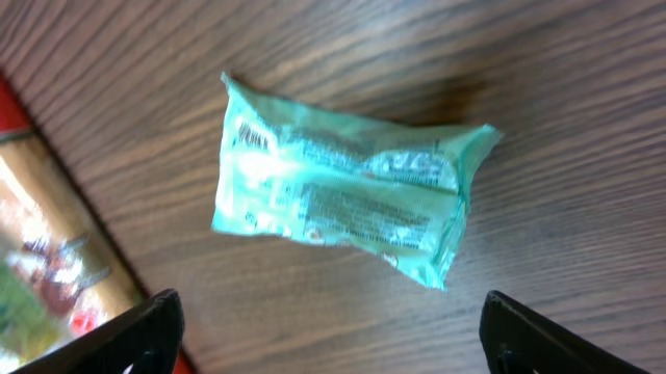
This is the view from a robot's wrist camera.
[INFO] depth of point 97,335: 6.7 cm
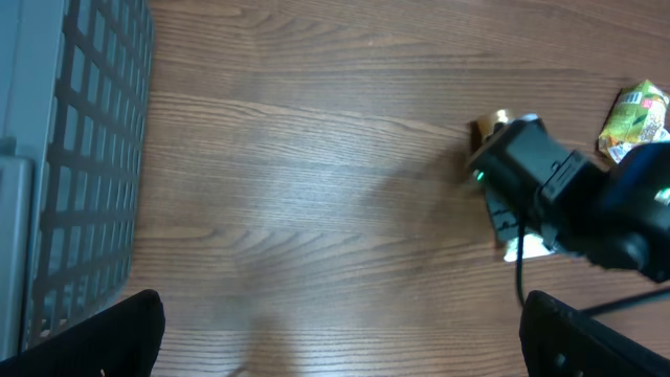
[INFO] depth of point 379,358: 44.9 cm
